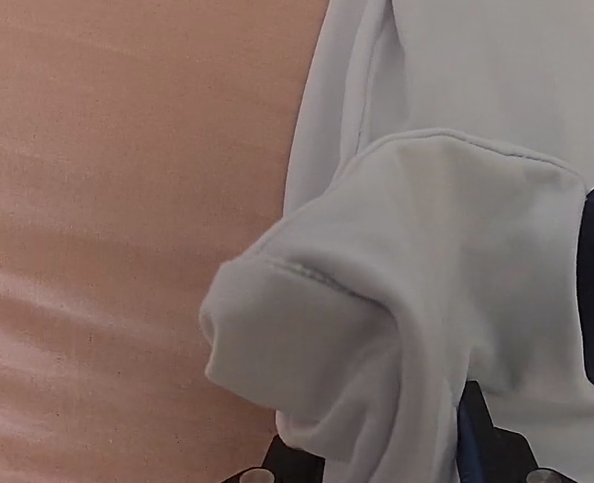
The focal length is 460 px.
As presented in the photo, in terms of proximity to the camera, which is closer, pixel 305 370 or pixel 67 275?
pixel 305 370

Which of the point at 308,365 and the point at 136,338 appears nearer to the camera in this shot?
the point at 308,365

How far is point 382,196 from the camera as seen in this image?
11.3cm

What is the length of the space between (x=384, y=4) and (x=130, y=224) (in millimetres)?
125

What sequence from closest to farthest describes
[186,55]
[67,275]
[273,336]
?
[273,336] → [67,275] → [186,55]

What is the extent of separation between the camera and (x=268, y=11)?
6.17 inches

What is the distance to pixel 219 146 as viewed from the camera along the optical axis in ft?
0.470

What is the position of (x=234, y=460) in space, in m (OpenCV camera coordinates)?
(-0.021, 0.064, 0.125)

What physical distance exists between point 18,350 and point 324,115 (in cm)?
12.3

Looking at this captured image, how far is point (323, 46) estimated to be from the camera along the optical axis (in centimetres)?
15.7

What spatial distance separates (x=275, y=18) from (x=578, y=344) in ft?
0.520

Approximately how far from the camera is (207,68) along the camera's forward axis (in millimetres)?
147

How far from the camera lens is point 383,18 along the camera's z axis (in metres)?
0.162

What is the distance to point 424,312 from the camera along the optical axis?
9.5 centimetres

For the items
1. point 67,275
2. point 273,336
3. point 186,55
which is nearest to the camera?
point 273,336

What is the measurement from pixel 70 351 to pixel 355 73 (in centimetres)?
12.9

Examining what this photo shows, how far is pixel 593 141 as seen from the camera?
17.2 centimetres

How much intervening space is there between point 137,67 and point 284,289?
9.7 centimetres

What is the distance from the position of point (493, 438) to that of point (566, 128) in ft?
0.485

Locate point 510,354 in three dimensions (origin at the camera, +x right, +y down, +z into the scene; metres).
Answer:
(0.066, 0.035, 0.128)

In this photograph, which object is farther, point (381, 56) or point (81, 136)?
point (381, 56)

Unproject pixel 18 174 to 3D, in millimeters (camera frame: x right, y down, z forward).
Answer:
(-91, -22, 126)

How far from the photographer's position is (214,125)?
144 mm
